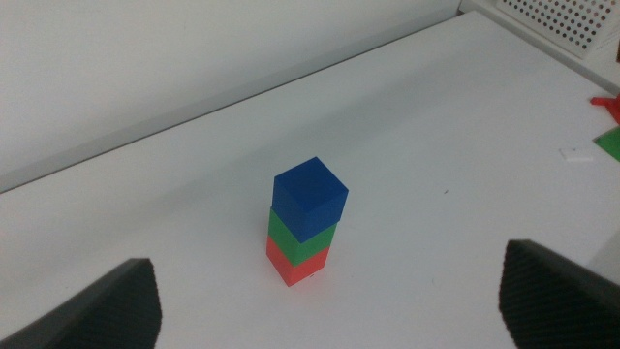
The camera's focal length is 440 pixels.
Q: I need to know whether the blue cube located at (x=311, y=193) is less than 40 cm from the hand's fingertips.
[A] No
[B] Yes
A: B
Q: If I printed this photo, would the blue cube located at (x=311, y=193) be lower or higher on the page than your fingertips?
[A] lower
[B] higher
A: B
